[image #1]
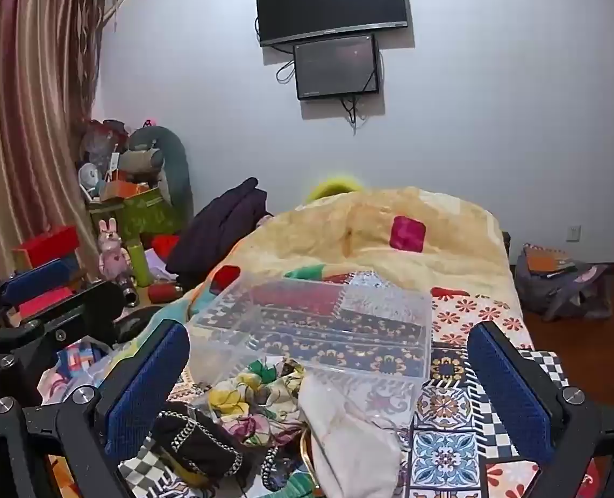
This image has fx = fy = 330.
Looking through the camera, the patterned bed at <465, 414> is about 0.29 m away.
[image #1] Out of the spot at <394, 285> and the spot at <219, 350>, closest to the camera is the spot at <219, 350>.
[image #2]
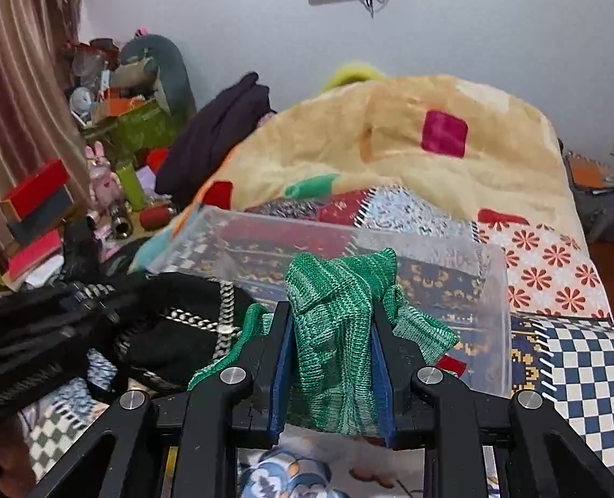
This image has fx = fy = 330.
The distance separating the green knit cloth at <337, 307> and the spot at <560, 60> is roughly 1.51 m.
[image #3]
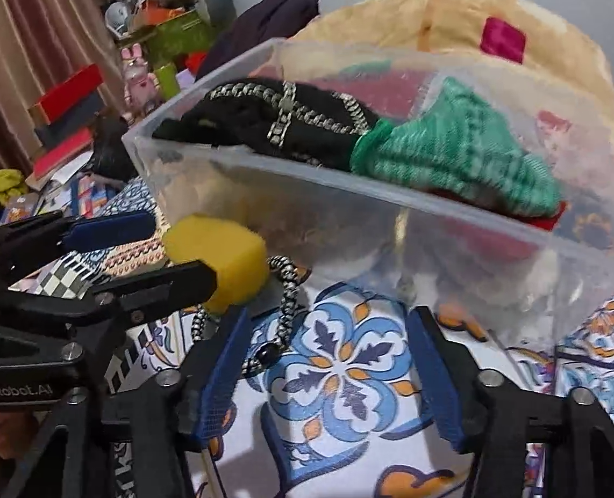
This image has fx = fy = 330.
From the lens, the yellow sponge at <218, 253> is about 0.15 m away.
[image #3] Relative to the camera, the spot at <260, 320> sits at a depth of 0.17 m.
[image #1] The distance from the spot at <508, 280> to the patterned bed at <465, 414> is 0.49 m.
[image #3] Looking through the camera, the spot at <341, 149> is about 0.14 m away.
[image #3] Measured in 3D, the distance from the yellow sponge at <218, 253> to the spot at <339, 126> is 0.08 m.
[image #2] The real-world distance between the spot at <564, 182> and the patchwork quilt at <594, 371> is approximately 0.45 m.
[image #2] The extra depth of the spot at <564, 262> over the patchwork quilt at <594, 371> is 0.15 m.
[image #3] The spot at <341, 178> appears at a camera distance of 0.12 m.
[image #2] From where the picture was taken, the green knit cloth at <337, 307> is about 0.11 m away.
